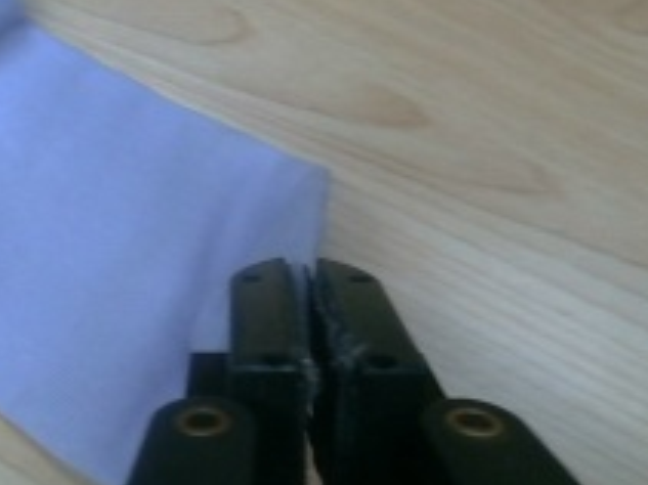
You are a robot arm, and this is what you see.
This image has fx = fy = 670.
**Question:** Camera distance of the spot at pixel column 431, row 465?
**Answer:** 2.8 in

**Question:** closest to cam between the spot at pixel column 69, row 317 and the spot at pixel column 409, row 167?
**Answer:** the spot at pixel column 69, row 317

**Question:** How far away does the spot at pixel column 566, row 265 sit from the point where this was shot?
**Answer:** 6.6 in

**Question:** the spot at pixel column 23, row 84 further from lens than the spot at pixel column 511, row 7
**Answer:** no

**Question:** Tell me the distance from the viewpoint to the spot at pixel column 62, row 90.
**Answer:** 6.3 in

